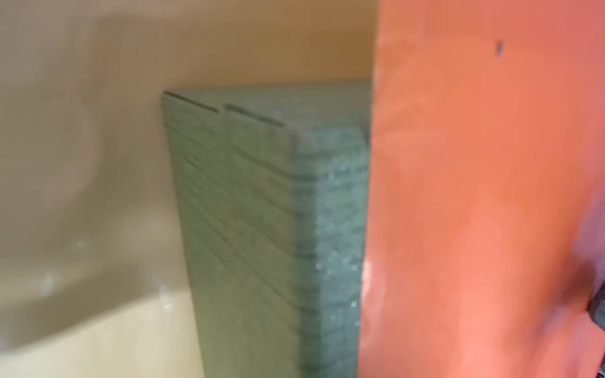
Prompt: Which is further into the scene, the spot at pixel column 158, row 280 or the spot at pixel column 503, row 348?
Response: the spot at pixel column 158, row 280

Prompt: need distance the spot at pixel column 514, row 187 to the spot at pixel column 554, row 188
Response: ~14 millimetres

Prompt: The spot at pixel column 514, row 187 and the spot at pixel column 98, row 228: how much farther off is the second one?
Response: ~45 millimetres

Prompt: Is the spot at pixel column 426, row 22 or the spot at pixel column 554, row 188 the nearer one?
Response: the spot at pixel column 426, row 22

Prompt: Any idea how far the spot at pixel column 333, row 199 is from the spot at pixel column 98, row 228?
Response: ~83 millimetres

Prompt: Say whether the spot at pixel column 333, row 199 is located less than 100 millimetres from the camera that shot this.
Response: yes

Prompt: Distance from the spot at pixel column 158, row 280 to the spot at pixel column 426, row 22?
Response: ~104 millimetres

